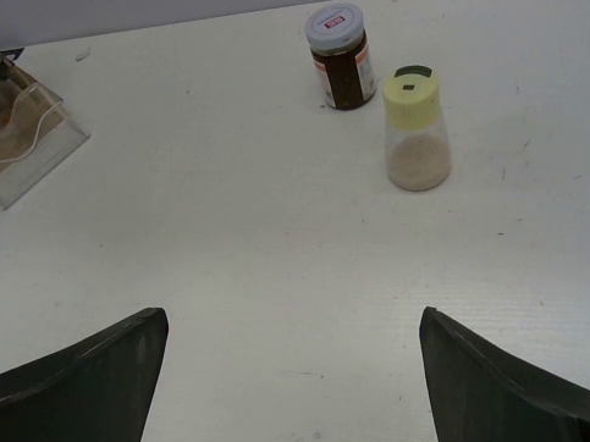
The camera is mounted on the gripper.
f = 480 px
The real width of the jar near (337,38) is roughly 0.06 meters.
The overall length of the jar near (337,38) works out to 0.11 meters.
